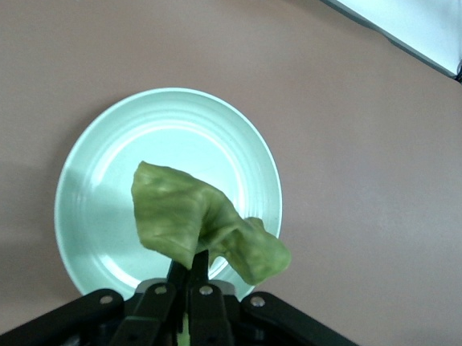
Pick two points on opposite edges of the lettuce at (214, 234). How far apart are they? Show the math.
Physical size ≈ 8.8 cm
Edges: (131, 192), (283, 270)
Size in the image = sqrt((283 - 131)^2 + (270 - 192)^2) = 171 px
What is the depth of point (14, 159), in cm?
22.3
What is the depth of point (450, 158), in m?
0.51
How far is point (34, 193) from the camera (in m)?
0.23
